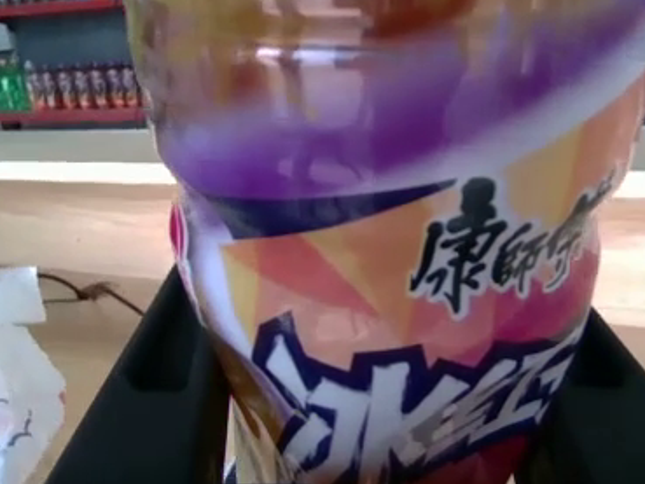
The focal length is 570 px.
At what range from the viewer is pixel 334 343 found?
69 mm

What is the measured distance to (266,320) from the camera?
70 millimetres

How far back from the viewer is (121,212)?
2.153 ft

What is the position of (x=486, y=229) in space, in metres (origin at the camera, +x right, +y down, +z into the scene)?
(0.018, -0.001, 0.062)

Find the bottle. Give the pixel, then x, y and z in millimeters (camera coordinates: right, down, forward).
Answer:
[406, 257], at (9, 2, 63)

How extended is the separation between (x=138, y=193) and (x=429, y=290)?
0.614m

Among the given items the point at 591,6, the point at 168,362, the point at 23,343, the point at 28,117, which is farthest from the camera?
the point at 28,117

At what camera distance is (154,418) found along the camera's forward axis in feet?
0.252

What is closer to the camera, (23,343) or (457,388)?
(457,388)

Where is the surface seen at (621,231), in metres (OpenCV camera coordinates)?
(0.248, -0.008, 0.474)

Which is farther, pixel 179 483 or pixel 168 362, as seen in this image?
pixel 168 362

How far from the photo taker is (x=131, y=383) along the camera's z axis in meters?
0.083

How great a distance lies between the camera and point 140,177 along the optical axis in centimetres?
51.3

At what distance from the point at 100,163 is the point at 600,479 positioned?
53.4 centimetres

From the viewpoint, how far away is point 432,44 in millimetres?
52

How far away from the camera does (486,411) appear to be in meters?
0.076

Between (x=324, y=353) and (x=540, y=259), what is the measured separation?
0.028 meters

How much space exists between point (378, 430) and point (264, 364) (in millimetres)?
17
